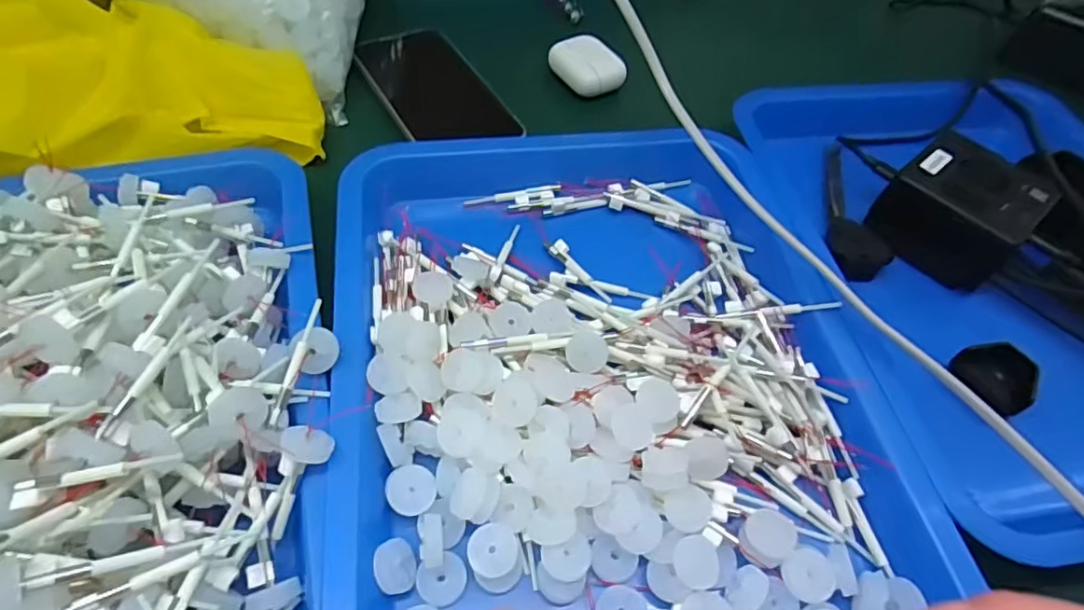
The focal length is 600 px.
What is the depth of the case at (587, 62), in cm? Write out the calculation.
Opposite edges: (559, 41), (613, 91)
Real span ≈ 5.7 cm
Span in the image = √((613 - 559)² + (91 - 41)²) = 74 px
Distance from the camera = focal length · real span / span in the image = 600 · 5.7 / 74 = 46.2 cm
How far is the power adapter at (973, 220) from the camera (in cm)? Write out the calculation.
Opposite edges: (1003, 157), (915, 269)
Real span ≈ 8.9 cm
Span in the image = √((1003 - 915)² + (269 - 157)²) = 142 px
Distance from the camera = focal length · real span / span in the image = 600 · 8.9 / 142 = 37.6 cm
